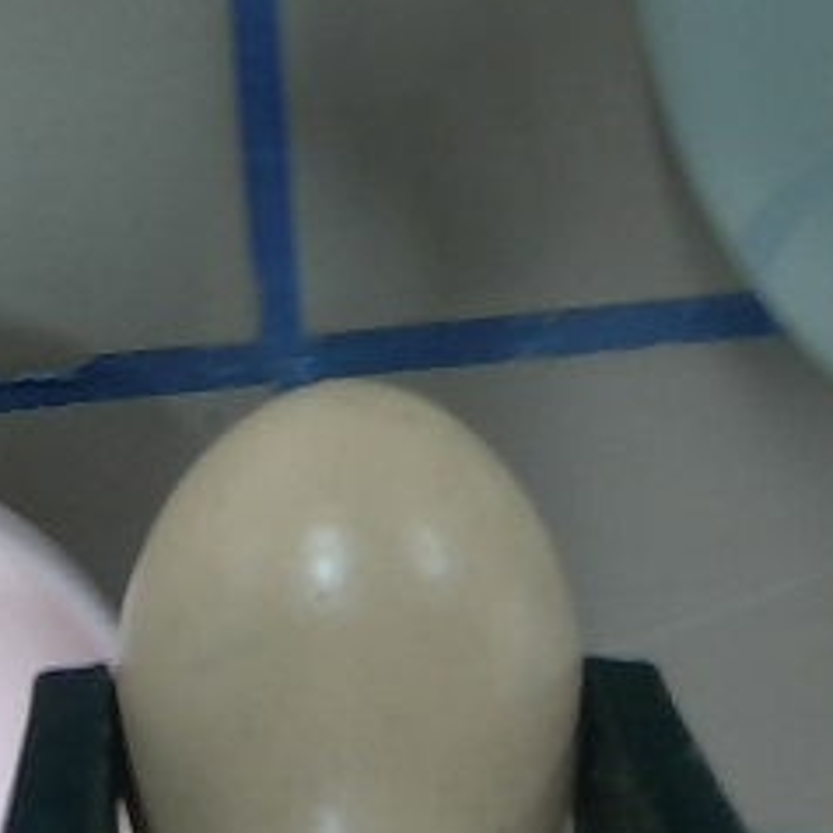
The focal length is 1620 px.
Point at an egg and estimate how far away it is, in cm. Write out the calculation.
Pixel: (351, 638)
Edges: (120, 701), (575, 701)
Apparent size = 575 − 120 = 455 px
Actual size ≈ 4.3 cm
Depth = focal length × actual size ÷ apparent size = 1620 × 4.3 ÷ 455 = 15.3 cm
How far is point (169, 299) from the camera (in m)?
0.346
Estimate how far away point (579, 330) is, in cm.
35.2
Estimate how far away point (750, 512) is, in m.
0.360
